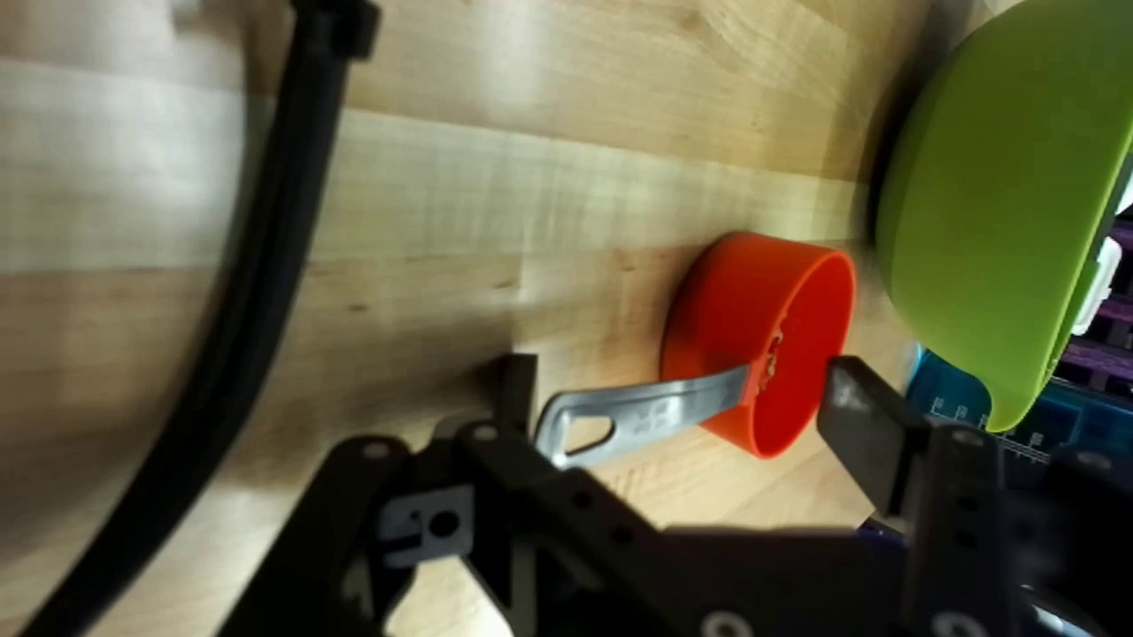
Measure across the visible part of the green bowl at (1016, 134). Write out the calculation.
Real size ≈ 8.6 cm
Opposite edges: (891, 163), (1099, 227)
Size in the image = √((1099 - 891)² + (227 - 163)²) = 218 px
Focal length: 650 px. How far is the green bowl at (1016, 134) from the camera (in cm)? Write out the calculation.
Depth = focal length · real size / size in the image = 650 · 8.6 / 218 = 25.6 cm
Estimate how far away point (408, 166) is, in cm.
12.1
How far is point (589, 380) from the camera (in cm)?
18.4
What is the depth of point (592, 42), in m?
0.146
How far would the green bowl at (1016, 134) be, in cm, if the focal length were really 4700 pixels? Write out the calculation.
Depth = focal length · real size / size in the image = 4700 · 8.6 / 218 = 185.4 cm
